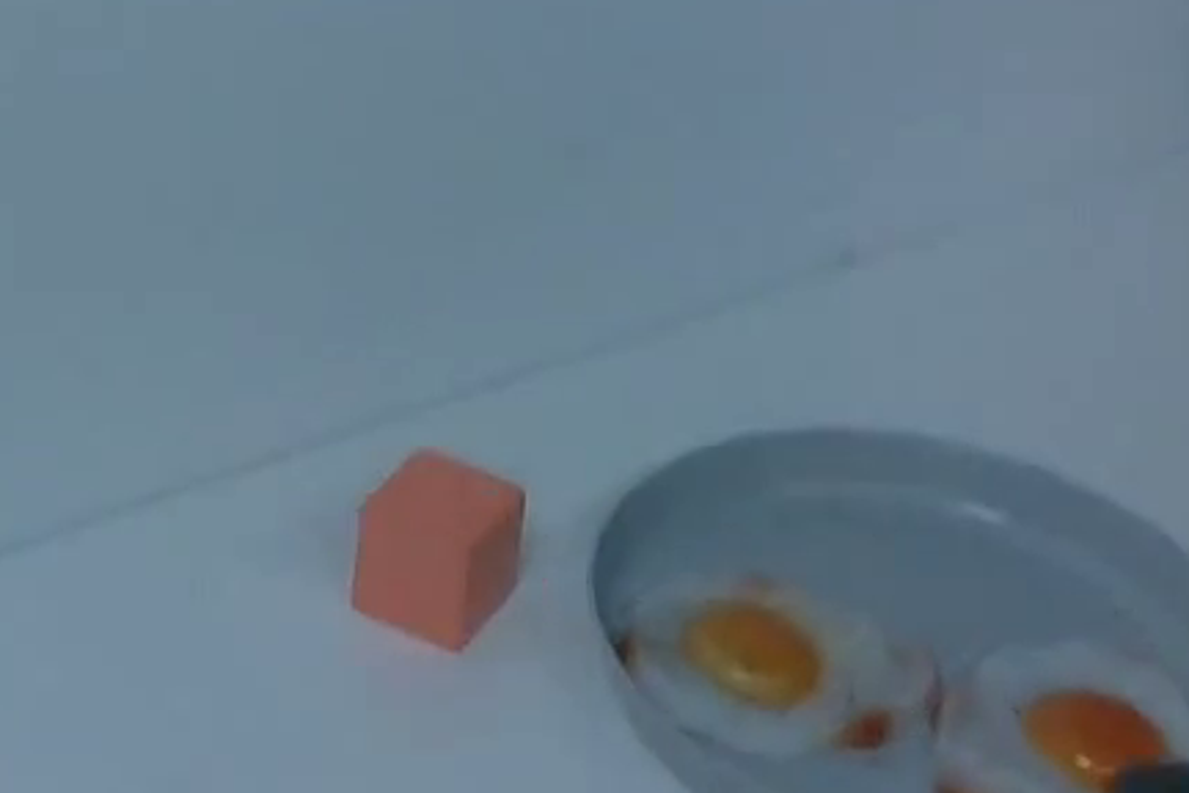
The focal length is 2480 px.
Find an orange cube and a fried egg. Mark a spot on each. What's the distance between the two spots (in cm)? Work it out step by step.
Orange cube: at (444, 516), depth ≈ 67.4 cm
Fried egg: at (1066, 714), depth ≈ 66.0 cm
Difference in the image plane ≈ 17.2 cm
Depth difference = 67.4 - 66.0 = 1.4 cm
Total distance = √(difference in the image plane² + depth difference²) = √(17.2² + 1.4²) = 17.3 cm
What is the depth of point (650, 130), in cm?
78.8
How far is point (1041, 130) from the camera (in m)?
0.917
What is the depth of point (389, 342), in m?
0.767
